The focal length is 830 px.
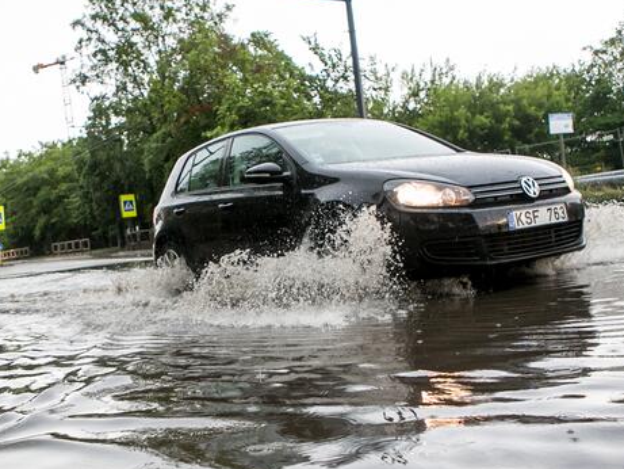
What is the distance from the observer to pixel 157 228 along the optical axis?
334 inches

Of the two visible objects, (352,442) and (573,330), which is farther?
(573,330)

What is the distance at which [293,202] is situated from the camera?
21.2 feet

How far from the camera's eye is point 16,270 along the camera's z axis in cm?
2963

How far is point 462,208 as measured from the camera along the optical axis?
5.83m

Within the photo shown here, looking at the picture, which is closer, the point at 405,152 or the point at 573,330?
the point at 573,330

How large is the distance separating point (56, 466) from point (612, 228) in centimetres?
707

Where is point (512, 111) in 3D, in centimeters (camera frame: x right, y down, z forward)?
(1271, -784, 5541)

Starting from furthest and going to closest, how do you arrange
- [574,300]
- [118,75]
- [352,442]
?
[118,75], [574,300], [352,442]

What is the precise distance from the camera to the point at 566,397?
2.79 metres

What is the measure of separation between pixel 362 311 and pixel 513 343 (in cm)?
176

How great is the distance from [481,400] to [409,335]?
5.37 ft

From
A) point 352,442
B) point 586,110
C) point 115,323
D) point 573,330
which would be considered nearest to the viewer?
point 352,442

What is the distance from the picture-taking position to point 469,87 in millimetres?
57488

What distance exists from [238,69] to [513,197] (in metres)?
34.5

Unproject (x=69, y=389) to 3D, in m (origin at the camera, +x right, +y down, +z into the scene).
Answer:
(-1.15, 0.73, 3.81)

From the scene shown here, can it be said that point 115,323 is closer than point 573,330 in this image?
No

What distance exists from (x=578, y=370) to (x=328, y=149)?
12.8 ft

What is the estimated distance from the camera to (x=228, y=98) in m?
30.8

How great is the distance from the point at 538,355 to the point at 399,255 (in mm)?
2290

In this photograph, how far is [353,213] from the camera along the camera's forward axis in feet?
19.6

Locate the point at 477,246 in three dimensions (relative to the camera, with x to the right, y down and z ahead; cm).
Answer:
(112, 8, 586)

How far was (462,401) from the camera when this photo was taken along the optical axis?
2.85 metres
